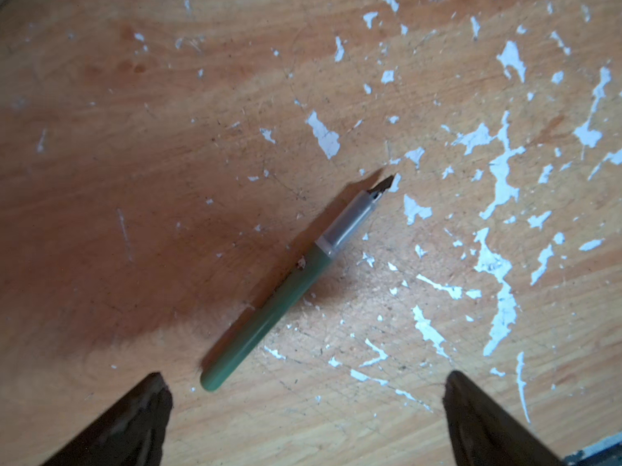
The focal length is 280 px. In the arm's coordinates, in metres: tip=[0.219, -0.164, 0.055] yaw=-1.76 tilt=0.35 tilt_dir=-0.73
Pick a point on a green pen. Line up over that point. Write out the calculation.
Green pen: at (277, 298)
Spot straight below the gripper: (285, 325)
Error right in the picture ≈ -0.004 m
Error up in the picture ≈ 0.017 m
Picture right, in the arm's axes = (cos(yaw), sin(yaw)) = (cos(-1.76), sin(-1.76)) = (-0.188, -0.982)
Picture up, in the arm's axes = (-sin(yaw), cos(yaw)) = (0.982, -0.188)
Move = error right × picture right + error up × picture up = -0.004 × (-0.188, -0.982) + 0.017 × (0.982, -0.188) = (0.017, 0.001) m
Target = tip + move = (0.219, -0.164) + (0.017, 0.001) = (0.236, -0.163) m
Length of the move = √(0.017² + 0.001²) = 0.017 m
Lined up already (within 0.02 m)? 0.017 < 0.02, so yes
